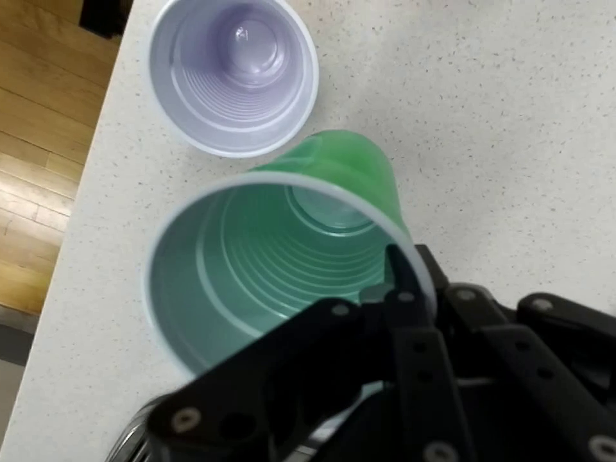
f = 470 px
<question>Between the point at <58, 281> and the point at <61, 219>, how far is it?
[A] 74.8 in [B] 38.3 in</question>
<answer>B</answer>
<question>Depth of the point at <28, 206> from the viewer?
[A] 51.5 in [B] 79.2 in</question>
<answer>A</answer>
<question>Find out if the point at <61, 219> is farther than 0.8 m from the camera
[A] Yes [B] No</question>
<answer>A</answer>
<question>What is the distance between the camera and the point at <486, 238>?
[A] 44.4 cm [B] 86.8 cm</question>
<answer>A</answer>
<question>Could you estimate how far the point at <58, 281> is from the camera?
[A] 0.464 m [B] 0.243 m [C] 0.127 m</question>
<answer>A</answer>
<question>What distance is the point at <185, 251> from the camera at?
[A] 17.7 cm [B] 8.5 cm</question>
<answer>A</answer>
